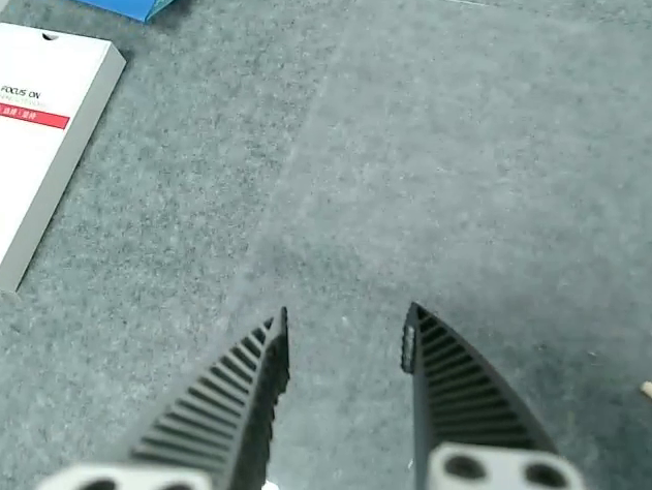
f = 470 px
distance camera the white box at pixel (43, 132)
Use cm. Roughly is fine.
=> About 31 cm from the camera.
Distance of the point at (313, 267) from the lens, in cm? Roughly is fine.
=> Roughly 28 cm from the viewpoint.
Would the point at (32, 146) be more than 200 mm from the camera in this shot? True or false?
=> true
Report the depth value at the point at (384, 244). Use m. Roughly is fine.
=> That's 0.28 m.
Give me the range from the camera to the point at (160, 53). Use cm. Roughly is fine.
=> That's 35 cm.
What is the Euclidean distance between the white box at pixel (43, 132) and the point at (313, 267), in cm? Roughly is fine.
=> It's about 20 cm.
